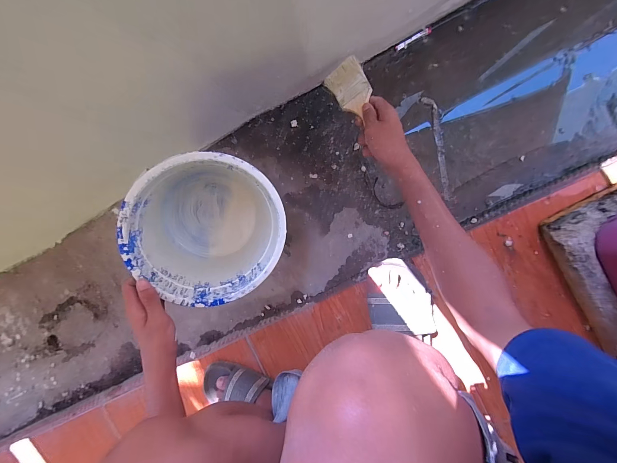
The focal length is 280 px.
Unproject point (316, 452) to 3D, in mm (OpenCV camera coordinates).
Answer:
(5, 129, 163)

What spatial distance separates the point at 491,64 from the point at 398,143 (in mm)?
347

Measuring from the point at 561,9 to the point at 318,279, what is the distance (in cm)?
73.3

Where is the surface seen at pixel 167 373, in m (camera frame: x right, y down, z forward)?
(-0.197, 0.198, 0.390)

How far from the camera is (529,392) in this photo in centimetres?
24.6

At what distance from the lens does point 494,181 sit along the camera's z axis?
1.898 feet

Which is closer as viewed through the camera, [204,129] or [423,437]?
[423,437]

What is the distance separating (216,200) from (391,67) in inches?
17.86

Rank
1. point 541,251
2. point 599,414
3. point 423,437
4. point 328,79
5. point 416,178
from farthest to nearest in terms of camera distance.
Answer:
point 541,251, point 328,79, point 416,178, point 599,414, point 423,437

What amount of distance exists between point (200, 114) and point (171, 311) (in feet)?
1.439

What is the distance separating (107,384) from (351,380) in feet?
2.684

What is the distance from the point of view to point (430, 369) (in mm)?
210

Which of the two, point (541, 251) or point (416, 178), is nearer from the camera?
point (416, 178)

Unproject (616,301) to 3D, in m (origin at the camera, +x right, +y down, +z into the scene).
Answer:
(0.537, 0.122, 0.486)

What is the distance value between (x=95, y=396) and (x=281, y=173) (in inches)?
28.97

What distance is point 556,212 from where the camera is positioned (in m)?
0.555

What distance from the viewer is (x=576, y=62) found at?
53.2 cm

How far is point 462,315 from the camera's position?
1.266 feet

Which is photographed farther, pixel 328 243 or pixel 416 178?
pixel 328 243

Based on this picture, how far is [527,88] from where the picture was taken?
546mm

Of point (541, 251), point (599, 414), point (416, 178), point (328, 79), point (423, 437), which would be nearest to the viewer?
point (423, 437)

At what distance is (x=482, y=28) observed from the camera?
21.95 inches

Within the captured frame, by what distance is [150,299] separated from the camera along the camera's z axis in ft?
1.275
